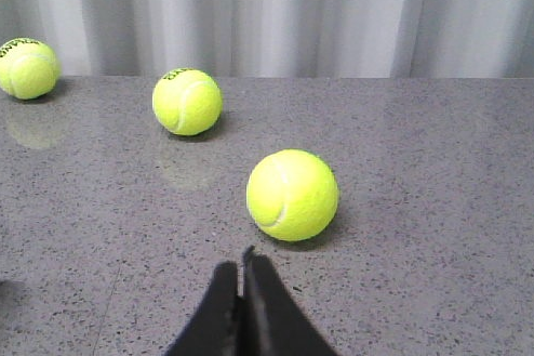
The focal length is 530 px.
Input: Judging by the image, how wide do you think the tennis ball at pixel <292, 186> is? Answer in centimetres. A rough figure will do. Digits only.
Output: 7
